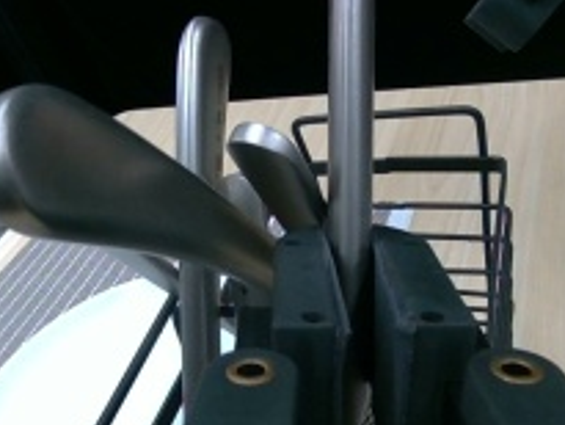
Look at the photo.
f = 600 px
Tell which is farther away: pixel <549, 84> or pixel <155, 139>.

pixel <155, 139>

Tell which is farther away: pixel <276, 166> or pixel <70, 180>.

pixel <276, 166>

Tell which is farther away: pixel <221, 100> or pixel <279, 175>.

pixel <221, 100>

i need the depth for pixel <354, 244>

4.0 inches

How far would I have to move to get from pixel <221, 100> to pixel <276, 166> in a straight line?

2.0 inches

Pixel <549, 84> and pixel <279, 175>: distance?

16.0 inches

